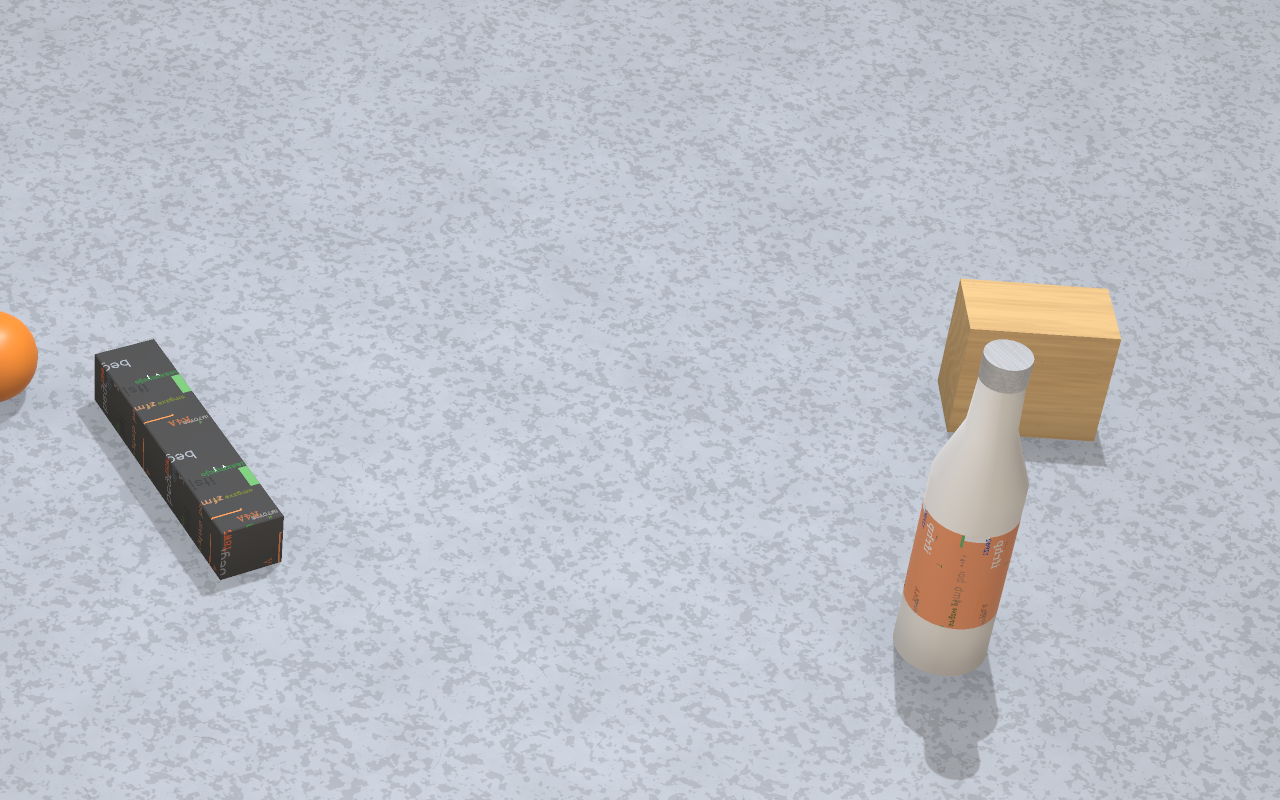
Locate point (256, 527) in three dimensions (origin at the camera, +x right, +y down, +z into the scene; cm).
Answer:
(-23.7, 7.9, 185.2)

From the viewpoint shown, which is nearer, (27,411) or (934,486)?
(934,486)

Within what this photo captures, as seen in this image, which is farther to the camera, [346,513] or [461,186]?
[461,186]

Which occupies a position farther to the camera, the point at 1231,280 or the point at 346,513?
the point at 1231,280

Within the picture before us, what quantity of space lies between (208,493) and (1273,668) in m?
0.683

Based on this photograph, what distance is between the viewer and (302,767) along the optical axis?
1.748 m

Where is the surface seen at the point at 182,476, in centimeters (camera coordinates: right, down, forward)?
(-28.6, 4.8, 187.7)

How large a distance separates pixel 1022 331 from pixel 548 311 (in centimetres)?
33.9

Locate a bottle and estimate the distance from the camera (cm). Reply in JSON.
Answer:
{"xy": [968, 524], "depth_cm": 179.5}

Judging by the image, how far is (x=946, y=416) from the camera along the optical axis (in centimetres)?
207.0

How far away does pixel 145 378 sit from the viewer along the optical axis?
1948mm

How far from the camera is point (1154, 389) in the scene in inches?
83.86

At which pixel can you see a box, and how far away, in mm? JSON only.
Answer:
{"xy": [188, 459], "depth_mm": 1890}

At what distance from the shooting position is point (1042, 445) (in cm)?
206.5

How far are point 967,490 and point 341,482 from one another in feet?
1.388

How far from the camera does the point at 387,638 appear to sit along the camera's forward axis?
1.841m

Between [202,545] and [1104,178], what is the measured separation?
2.721 feet

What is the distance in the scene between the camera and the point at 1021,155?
2.350 meters

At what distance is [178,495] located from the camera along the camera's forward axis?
74.43 inches
